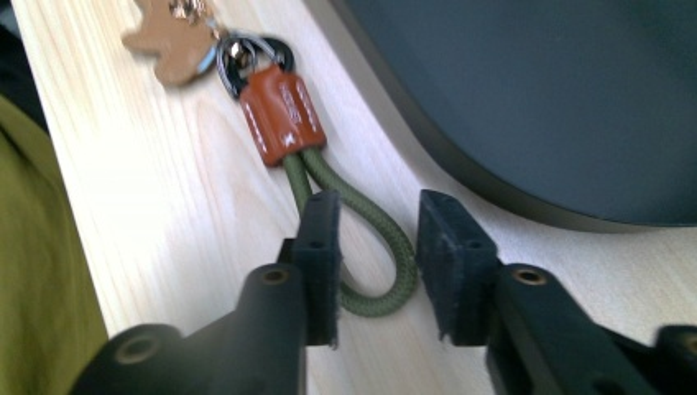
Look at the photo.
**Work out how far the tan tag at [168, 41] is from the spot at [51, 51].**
6.5 cm.

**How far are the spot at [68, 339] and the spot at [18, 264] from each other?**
5.1 cm.

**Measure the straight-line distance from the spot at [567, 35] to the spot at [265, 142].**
11.8 cm.

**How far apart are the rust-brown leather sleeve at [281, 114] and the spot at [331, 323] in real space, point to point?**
8.5 cm.

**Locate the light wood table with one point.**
[165, 223]

